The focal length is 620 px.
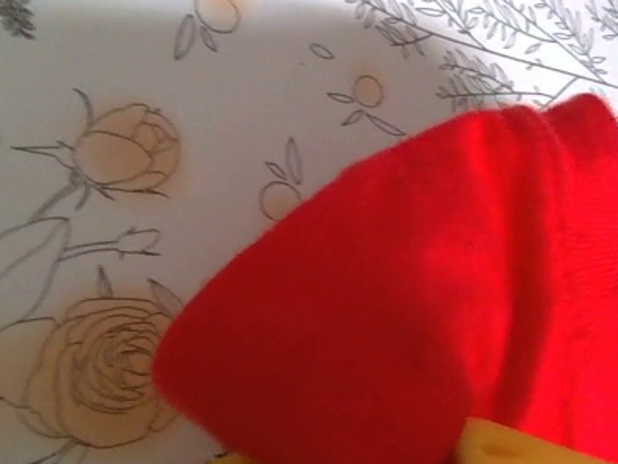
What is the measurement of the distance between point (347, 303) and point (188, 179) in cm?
5.7

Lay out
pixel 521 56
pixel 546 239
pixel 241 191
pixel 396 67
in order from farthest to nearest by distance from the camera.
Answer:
pixel 521 56
pixel 396 67
pixel 241 191
pixel 546 239

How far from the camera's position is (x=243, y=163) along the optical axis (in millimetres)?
129

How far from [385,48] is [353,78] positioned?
14 mm

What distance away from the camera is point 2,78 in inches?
4.32

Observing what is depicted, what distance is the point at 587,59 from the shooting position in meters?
0.193

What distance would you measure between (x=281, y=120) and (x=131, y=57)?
3.2 cm

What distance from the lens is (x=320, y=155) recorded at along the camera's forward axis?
13.9 centimetres

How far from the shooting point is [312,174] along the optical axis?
13.7 centimetres

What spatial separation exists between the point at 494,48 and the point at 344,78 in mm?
55

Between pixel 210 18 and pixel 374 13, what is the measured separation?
4.3 centimetres

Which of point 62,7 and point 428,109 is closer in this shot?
point 62,7

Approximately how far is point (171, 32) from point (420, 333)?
0.270 feet

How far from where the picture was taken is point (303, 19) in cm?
14.0

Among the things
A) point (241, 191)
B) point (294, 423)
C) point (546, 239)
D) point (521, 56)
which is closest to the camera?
point (294, 423)

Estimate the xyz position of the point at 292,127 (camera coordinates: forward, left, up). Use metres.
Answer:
(0.136, 0.003, 0.023)

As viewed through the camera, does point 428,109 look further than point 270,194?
Yes

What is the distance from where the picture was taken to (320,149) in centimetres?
13.9

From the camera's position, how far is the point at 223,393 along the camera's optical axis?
0.248 ft

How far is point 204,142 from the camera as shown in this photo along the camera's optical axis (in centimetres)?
12.6

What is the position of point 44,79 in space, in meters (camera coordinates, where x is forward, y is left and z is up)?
(0.113, 0.046, 0.027)

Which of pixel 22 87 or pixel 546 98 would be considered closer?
pixel 22 87

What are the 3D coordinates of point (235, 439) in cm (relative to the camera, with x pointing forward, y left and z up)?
(7.6, 0.9, -2.5)
